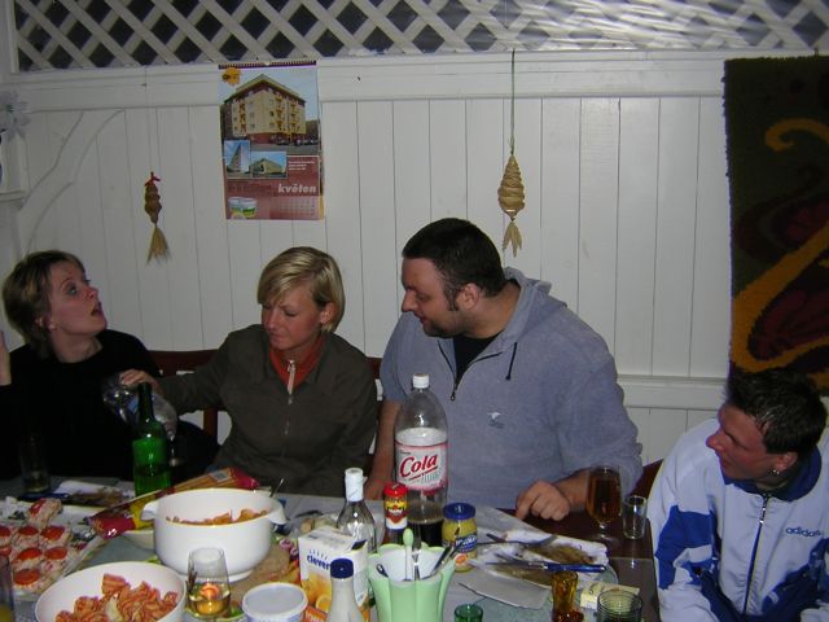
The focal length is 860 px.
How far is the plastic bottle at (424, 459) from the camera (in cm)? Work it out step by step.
Edges: (422, 374), (421, 542)
True size ~ 33.7 cm
Size in the image = sqrt((422 - 421)**2 + (542 - 374)**2) = 168 px
Depth = focal length * true size / size in the image = 860 * 33.7 / 168 = 172.5 cm
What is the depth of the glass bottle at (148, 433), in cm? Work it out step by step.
Edges: (147, 383), (152, 492)
True size ~ 23.7 cm
Size in the image = sqrt((152 - 147)**2 + (492 - 383)**2) = 109 px
Depth = focal length * true size / size in the image = 860 * 23.7 / 109 = 187.0 cm
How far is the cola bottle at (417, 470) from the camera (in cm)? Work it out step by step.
Edges: (422, 374), (421, 542)
True size ~ 33.7 cm
Size in the image = sqrt((422 - 421)**2 + (542 - 374)**2) = 168 px
Depth = focal length * true size / size in the image = 860 * 33.7 / 168 = 172.5 cm
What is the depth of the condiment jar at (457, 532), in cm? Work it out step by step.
Edges: (459, 502), (459, 571)
True size ~ 13.3 cm
Size in the image = 571 - 502 = 69 px
Depth = focal length * true size / size in the image = 860 * 13.3 / 69 = 165.8 cm
